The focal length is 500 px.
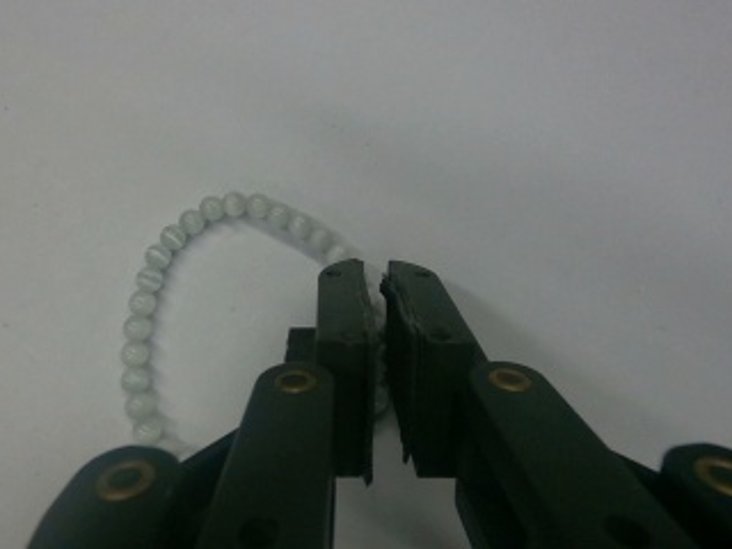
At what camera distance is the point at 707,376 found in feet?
0.378

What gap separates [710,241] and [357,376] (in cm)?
9.9

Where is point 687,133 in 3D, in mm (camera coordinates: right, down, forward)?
(82, -36, 133)

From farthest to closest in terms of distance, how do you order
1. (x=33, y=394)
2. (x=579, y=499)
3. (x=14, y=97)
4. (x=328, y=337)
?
(x=14, y=97) → (x=33, y=394) → (x=328, y=337) → (x=579, y=499)

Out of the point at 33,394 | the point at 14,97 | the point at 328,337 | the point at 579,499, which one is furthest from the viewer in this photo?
the point at 14,97

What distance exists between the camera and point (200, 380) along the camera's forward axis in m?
0.109

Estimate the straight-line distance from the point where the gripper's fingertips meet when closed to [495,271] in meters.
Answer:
0.031

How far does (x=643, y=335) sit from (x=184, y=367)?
105 mm

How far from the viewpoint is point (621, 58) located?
14.0 centimetres

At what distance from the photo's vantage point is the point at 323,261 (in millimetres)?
119

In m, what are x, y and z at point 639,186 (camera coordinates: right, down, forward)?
(0.068, -0.022, 0.128)

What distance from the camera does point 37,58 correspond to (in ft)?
0.439

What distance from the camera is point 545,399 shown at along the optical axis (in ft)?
0.223

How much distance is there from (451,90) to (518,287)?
56mm

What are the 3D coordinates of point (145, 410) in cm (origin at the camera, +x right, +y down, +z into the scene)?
(-4.9, 3.0, 10.6)

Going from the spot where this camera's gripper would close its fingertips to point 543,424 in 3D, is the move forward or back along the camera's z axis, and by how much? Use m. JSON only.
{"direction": "back", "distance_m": 0.049}

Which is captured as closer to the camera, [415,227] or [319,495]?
[319,495]

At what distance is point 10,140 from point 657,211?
0.168 m

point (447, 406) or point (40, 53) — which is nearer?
point (447, 406)

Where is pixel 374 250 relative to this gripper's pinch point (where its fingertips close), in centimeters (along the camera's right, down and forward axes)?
(0.1, -1.2, 0.8)

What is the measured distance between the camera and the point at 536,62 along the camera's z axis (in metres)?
0.138

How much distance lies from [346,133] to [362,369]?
2.93 inches

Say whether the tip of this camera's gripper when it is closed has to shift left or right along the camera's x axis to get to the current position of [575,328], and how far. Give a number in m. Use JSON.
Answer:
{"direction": "right", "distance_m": 0.047}

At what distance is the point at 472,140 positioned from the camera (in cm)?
13.0

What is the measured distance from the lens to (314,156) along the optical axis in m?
0.127

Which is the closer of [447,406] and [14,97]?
[447,406]

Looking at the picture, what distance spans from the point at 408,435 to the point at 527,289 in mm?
55
